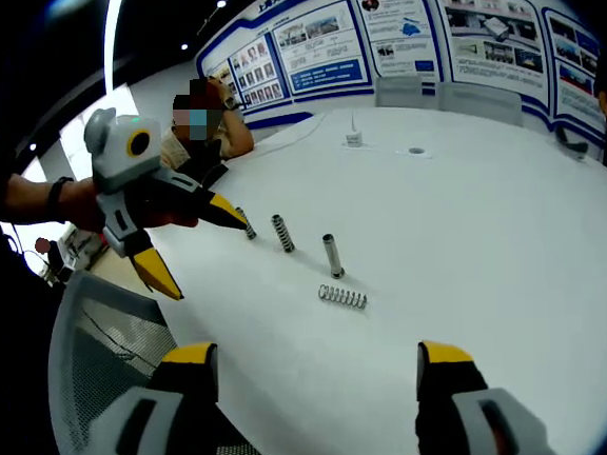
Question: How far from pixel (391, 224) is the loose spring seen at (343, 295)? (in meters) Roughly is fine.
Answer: Approximately 0.13 m.

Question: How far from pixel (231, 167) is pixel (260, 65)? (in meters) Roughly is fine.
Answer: Approximately 2.87 m.

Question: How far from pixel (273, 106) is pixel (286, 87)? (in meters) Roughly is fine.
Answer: Approximately 0.45 m.

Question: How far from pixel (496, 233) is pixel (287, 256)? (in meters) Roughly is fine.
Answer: Approximately 0.30 m.

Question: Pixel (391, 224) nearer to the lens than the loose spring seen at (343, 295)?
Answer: no

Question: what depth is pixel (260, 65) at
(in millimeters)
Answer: Looks like 2585 mm.

